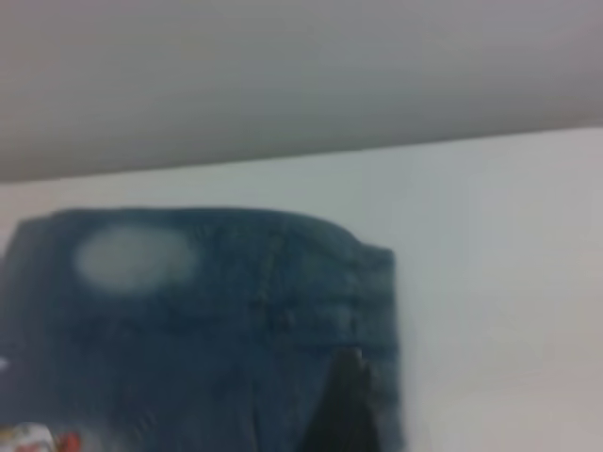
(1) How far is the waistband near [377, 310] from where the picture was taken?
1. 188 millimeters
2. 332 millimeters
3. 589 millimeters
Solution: 3
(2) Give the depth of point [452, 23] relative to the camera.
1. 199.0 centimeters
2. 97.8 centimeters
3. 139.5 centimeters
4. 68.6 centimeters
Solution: 4
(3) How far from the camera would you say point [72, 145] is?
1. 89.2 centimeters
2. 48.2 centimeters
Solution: 1
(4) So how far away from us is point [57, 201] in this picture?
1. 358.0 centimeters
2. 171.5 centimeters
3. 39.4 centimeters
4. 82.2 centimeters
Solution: 4
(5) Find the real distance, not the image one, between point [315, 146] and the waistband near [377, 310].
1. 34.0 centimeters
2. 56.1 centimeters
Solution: 1
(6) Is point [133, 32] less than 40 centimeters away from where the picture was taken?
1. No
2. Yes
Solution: 1
